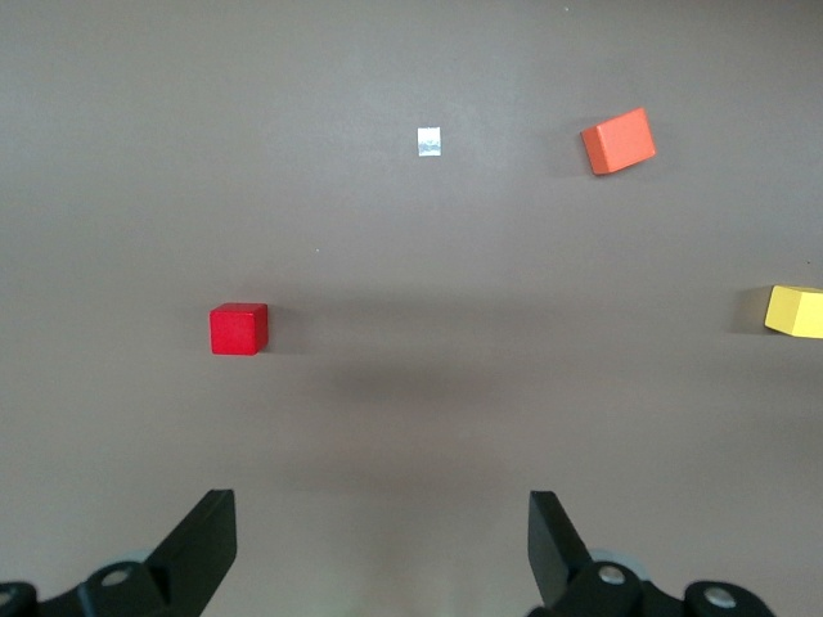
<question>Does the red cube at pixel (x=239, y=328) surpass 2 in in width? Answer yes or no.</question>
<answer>yes</answer>
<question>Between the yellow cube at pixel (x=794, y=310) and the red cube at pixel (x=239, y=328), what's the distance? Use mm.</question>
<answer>606 mm</answer>
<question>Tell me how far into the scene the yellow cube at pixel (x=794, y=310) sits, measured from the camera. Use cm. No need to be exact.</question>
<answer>54 cm</answer>
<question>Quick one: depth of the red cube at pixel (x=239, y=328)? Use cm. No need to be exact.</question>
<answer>54 cm</answer>
